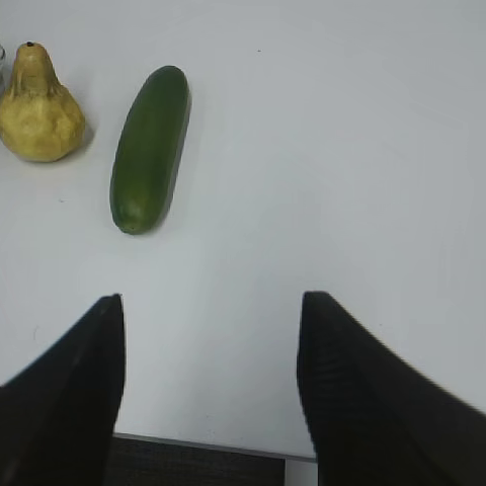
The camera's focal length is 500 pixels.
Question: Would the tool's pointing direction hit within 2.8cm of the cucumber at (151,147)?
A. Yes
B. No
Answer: B. No

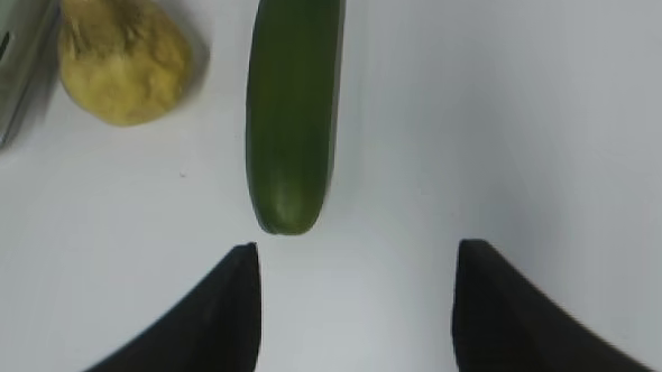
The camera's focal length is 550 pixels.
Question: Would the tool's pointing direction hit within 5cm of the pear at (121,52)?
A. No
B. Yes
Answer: A. No

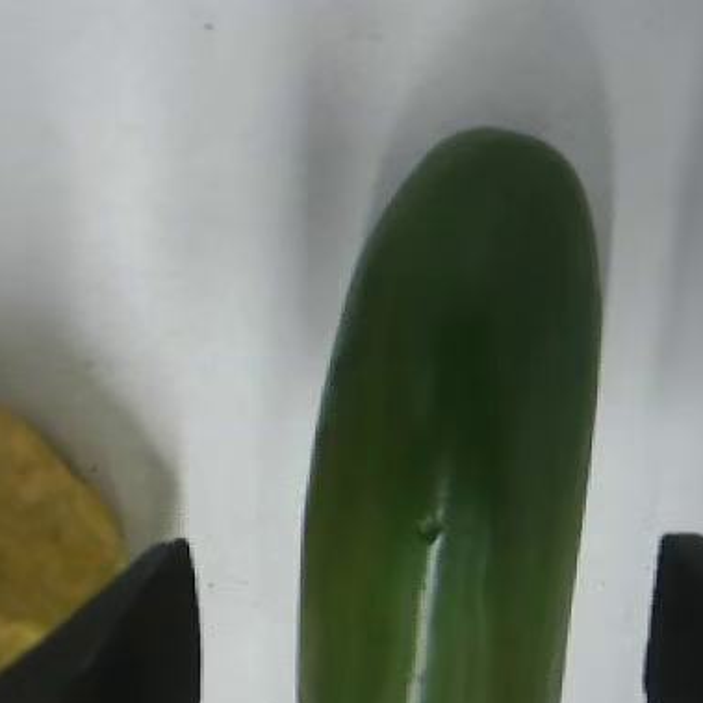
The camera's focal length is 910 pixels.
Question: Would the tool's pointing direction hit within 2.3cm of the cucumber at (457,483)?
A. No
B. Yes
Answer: B. Yes

